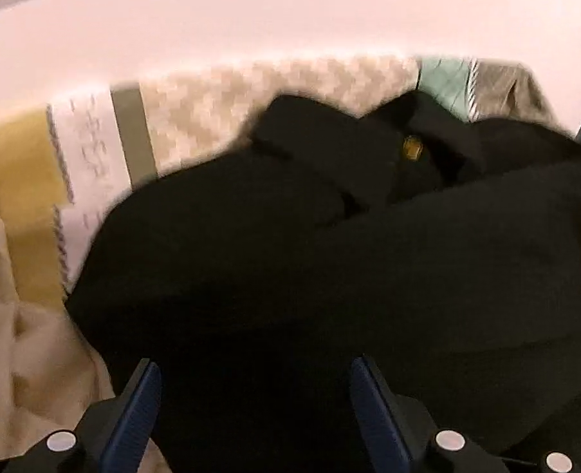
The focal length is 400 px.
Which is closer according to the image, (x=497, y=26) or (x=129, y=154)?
(x=129, y=154)

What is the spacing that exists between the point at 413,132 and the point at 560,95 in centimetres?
51.9

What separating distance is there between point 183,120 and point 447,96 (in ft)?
1.01

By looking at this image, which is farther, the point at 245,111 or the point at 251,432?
the point at 245,111

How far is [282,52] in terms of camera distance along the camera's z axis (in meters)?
0.31

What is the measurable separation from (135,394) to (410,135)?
0.25 m

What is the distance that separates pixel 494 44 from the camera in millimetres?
418

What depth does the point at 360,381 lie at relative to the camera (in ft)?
0.35

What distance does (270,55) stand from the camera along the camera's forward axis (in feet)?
1.01

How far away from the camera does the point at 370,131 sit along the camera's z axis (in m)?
0.27

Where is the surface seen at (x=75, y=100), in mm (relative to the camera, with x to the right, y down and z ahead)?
(-154, -103, 248)

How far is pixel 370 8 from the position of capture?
0.32 meters

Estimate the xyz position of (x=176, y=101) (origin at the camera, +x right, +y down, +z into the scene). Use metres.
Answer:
(-0.084, -0.103, 0.280)

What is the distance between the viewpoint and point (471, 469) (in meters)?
0.06

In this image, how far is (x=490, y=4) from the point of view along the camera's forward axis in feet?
1.23

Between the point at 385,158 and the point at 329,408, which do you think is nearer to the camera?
the point at 329,408

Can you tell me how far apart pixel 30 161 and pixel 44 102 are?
4.7 cm
